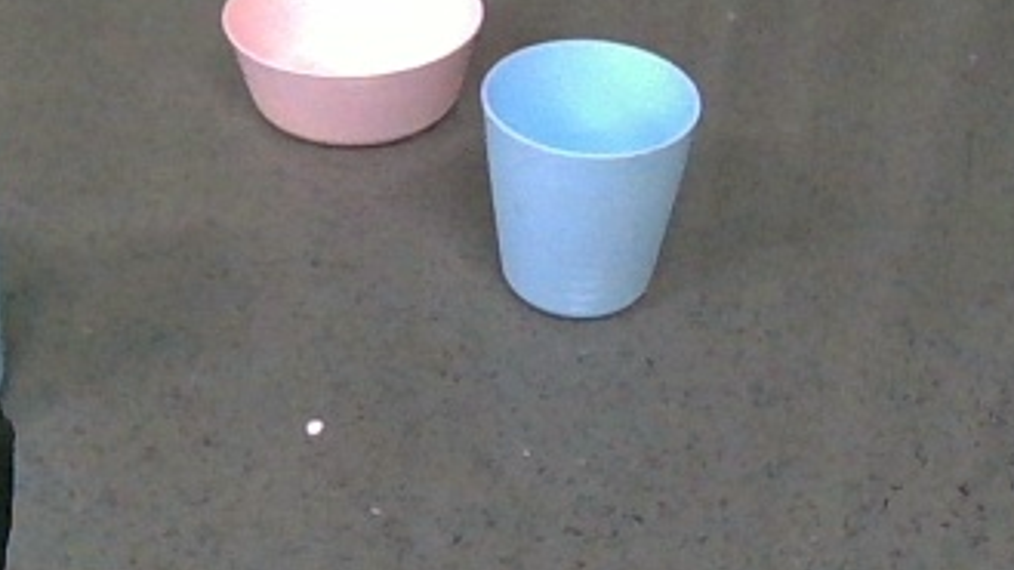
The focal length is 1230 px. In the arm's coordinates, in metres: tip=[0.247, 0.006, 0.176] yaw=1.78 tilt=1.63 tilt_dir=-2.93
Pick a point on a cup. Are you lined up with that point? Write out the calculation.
Cup: at (593, 118)
Going straight down, the gripper lands: below the picture
Error right in the picture ≈ 0.056 m
Error up in the picture ≈ 0.353 m
Picture right, in the arm's axes = (cos(yaw), sin(yaw)) = (cos(1.78), sin(1.78)) = (-0.208, 0.978)
Picture up, in the arm's axes = (-sin(yaw), cos(yaw)) = (-0.978, -0.208)
Move = error right × picture right + error up × picture up = 0.056 × (-0.208, 0.978) + 0.353 × (-0.978, -0.208) = (-0.357, -0.019) m
New position = tip + move = (0.247, 0.006) + (-0.357, -0.019) = (-0.110, -0.013) m
Distance to move = √((-0.357)² + (-0.019)²) = 0.358 m
Lined up (within 0.02 m)? 0.358 ≥ 0.02, so no
